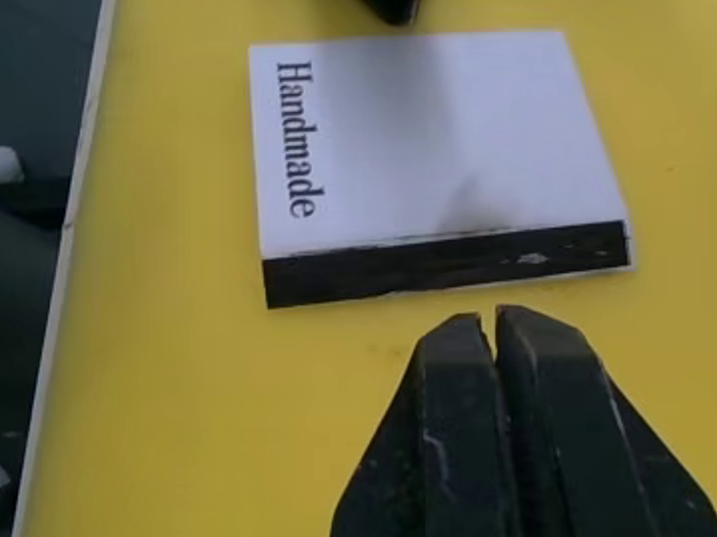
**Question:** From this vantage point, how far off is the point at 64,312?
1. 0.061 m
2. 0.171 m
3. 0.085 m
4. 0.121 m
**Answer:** 2

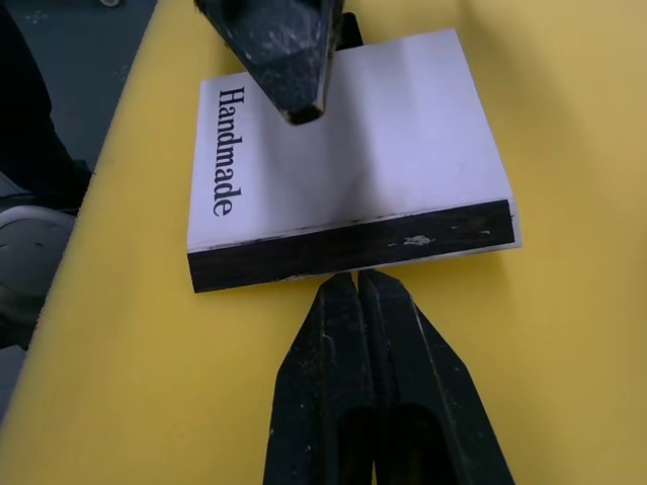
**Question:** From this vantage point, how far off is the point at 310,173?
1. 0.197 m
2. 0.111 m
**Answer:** 2

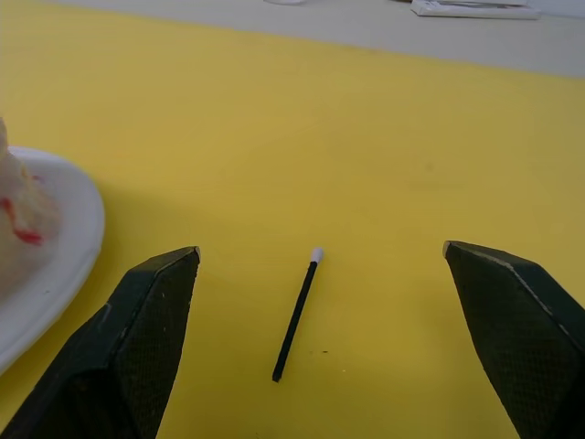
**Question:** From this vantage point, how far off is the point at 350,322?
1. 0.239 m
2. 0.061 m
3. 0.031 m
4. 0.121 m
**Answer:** 4

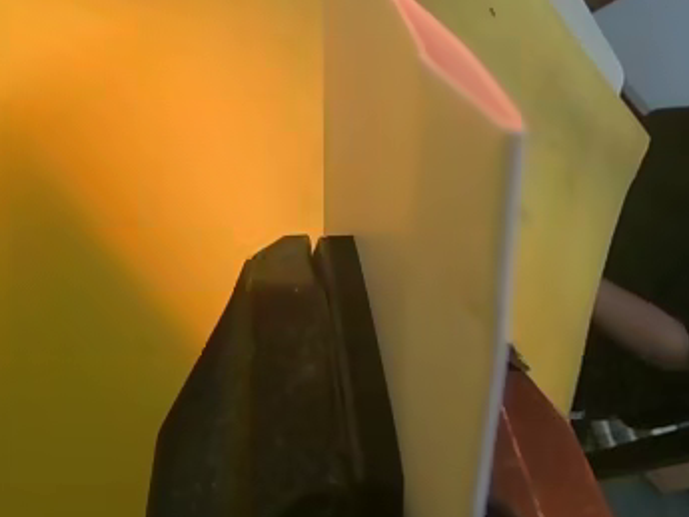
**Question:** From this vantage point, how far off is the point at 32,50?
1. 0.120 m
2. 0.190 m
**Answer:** 1

